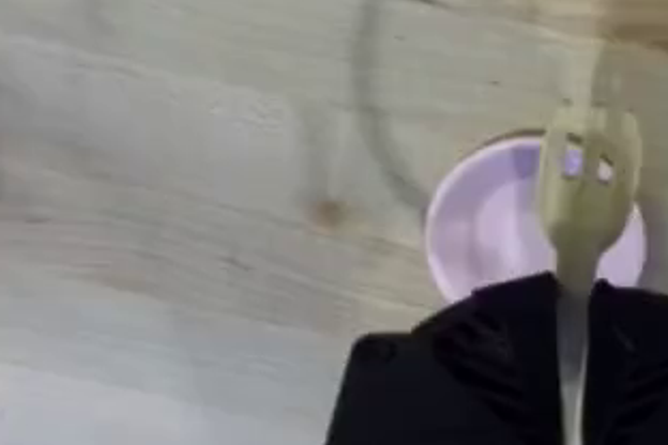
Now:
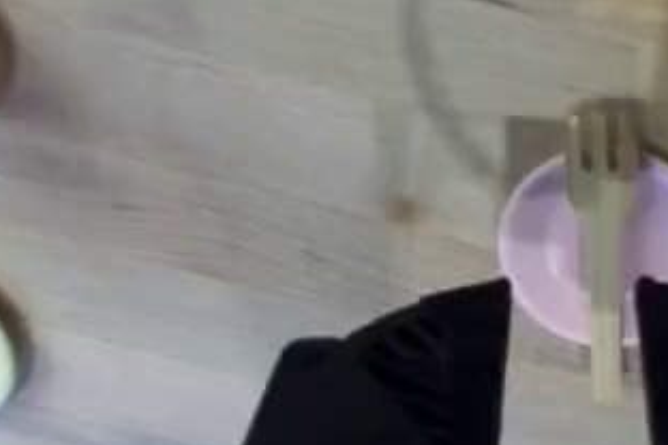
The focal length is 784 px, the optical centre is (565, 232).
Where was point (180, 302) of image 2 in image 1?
[97, 320]
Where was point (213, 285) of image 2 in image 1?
[131, 300]
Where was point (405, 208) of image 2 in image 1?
[331, 210]
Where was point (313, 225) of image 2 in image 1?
[237, 232]
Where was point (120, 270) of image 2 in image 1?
[32, 288]
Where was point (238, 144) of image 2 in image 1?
[157, 149]
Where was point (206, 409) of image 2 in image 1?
[126, 434]
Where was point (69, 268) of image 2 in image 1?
out of view
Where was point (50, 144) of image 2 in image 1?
out of view
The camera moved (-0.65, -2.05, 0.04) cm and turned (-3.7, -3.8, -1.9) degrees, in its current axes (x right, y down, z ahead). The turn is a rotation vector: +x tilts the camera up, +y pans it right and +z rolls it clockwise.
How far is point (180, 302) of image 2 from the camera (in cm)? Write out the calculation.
Match in image 1: (97, 320)
Lens distortion: small
Corrected for the turn = (97, 320) rotated by (3.7, 3.8, 1.9) degrees = (165, 253)
Disparity in y = 253 - 302 = -49 px
Pixels from centre = 253 - 232 = 21 px
Depth = (focal length * move down - pixels from centre * move ahead) / disparity = (784 * (-2.05) - 21 * 0.04) / (-49) = (-1607.2 - 0.84) / (-49) = -1608.04 / (-49) = 32.8 cm
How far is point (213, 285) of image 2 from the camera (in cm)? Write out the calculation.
Match in image 1: (131, 300)
Lens distortion: small
Corrected for the turn = (131, 300) rotated by (3.7, 3.8, 1.9) degrees = (197, 235)
Disparity in y = 235 - 285 = -50 px
Pixels from centre = 235 - 232 = 3 px
Depth = (focal length * move down - pixels from centre * move ahead) / disparity = (784 * (-2.05) - 3 * 0.04) / (-50) = (-1607.2 - 0.12) / (-50) = -1607.32 / (-50) = 32.1 cm
